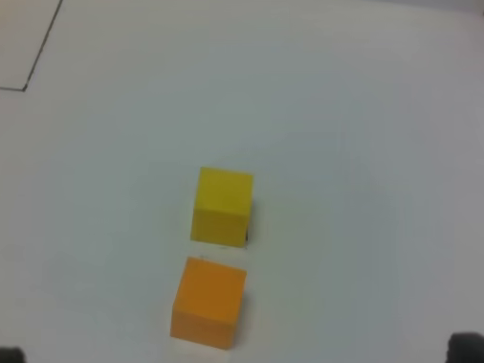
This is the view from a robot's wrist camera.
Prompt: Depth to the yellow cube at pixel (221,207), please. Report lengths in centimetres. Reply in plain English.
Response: The camera is separated from the yellow cube at pixel (221,207) by 41.0cm.

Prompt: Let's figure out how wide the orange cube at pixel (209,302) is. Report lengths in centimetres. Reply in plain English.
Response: The estimated width of the orange cube at pixel (209,302) is 4.1cm.

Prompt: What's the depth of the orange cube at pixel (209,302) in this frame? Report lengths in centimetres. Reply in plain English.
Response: The orange cube at pixel (209,302) sits 36.6cm from the camera.

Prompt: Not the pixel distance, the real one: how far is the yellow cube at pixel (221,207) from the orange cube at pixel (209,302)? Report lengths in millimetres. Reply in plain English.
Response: Measured in 3D, the distance from the yellow cube at pixel (221,207) to the orange cube at pixel (209,302) is 75mm.

